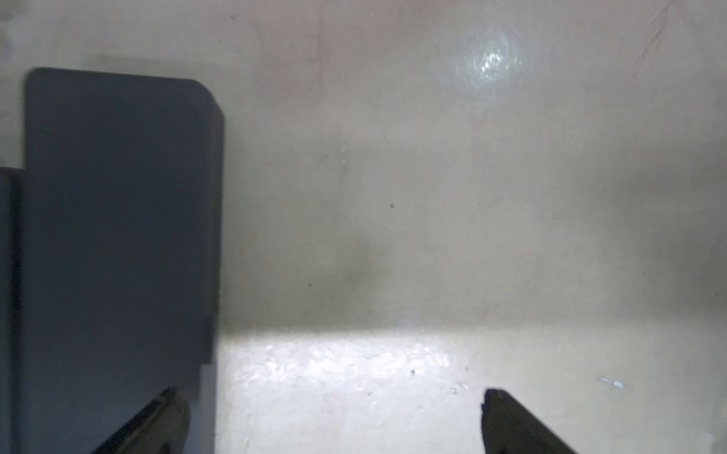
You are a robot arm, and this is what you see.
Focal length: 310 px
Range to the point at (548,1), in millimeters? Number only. 159
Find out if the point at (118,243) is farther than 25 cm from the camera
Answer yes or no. No.
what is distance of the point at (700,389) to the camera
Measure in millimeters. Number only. 185
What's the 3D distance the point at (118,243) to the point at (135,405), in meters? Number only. 0.060
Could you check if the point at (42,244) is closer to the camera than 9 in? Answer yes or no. Yes.
